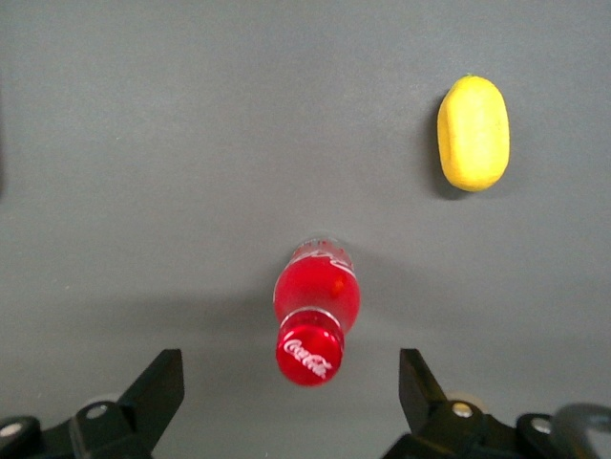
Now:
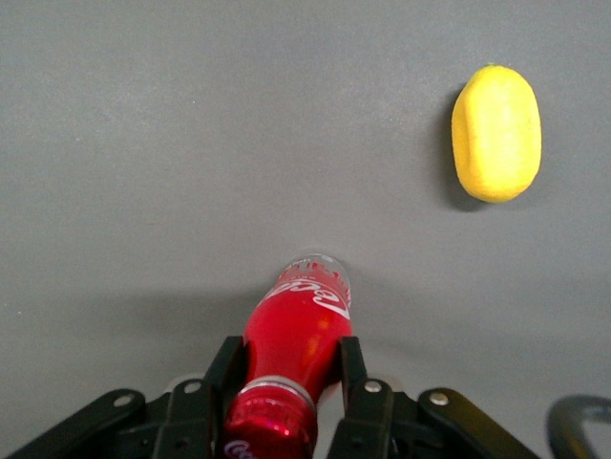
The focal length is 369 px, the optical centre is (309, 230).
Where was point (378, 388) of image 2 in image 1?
on the gripper
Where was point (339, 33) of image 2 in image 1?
[341, 47]
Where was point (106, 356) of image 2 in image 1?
[141, 324]
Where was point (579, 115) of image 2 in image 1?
[547, 116]
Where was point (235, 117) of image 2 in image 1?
[252, 119]
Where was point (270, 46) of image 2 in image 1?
[282, 58]
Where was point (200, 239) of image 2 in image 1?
[222, 224]
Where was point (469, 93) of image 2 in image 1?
[450, 98]
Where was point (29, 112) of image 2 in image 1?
[76, 115]
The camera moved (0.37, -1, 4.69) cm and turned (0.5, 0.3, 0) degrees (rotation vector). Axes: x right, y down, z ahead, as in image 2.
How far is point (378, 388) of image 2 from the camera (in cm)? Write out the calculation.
Same point in image 1: it moves with the camera, so can't triangulate
Depth by eye ≈ 10.4 cm
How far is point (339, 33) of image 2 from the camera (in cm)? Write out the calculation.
Same point in image 1: (341, 47)
Lens distortion: small
Without the rotation = (341, 47) rotated by (-0.5, -0.3, 0) degrees = (339, 51)
Parallax in y = 51 - 33 = 18 px
Pixels from centre = 51 - 230 = -179 px
Depth = (focal length * move down - pixels from centre * move ahead) / parallax = (369 * (-1) - (-179) * 4.69) / 18 = (-369 - (-839.51)) / 18 = 470.51 / 18 = 26.1 cm
